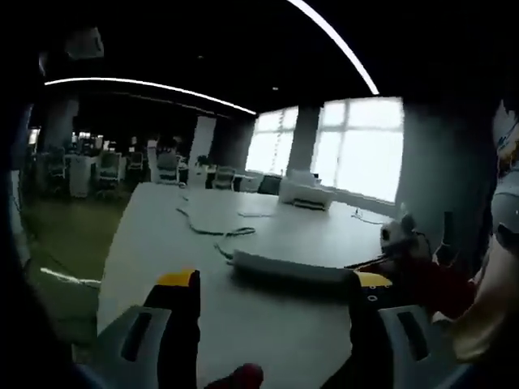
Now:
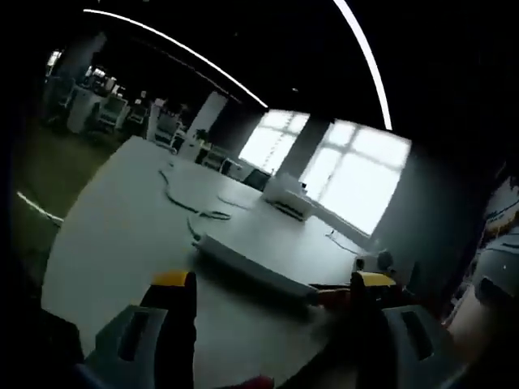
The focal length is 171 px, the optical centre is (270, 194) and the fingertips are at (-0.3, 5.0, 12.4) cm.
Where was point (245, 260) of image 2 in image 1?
[279, 263]
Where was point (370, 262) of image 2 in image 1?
[393, 229]
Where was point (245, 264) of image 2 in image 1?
[280, 266]
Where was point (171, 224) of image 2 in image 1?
[202, 252]
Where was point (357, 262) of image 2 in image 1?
[383, 232]
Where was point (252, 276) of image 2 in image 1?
[290, 275]
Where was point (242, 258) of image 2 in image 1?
[275, 262]
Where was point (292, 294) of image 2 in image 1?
[329, 282]
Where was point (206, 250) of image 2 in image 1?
[240, 264]
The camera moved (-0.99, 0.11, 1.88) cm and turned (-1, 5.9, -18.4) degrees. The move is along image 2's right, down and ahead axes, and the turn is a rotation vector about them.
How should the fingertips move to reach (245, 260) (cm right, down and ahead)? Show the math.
Same point in image 1: (279, 263)
Lens distortion: small
Corrected for the turn = (279, 263) rotated by (1, -5.9, 18.4) degrees = (240, 257)
Parallax in x = 240 − 245 = -5 px, too small to triangulate
Estimated depth ≈ 24.5 cm
Right of the camera ≈ -3.9 cm
Down from the camera ≈ 10.1 cm
From the fingertips = (right, down, depth) − fingertips = (-3.9, 10.1, 24.5) − (-0.3, 5.0, 12.4) = (-3.6, 5.1, 12.1) cm
Would the fingertips close on that exact spot? no
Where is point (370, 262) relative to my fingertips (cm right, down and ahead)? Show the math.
Same point in image 1: (393, 229)
Lens distortion: too large to triangulate
Estimated depth ≈ 26.1 cm
Right of the camera ≈ 18.6 cm
Down from the camera ≈ 12.6 cm
From the fingertips = (right, down, depth) − fingertips = (18.6, 12.6, 26.1) − (-0.3, 5.0, 12.4) = (18.9, 7.6, 13.7) cm
Would the fingertips close on that exact spot? no
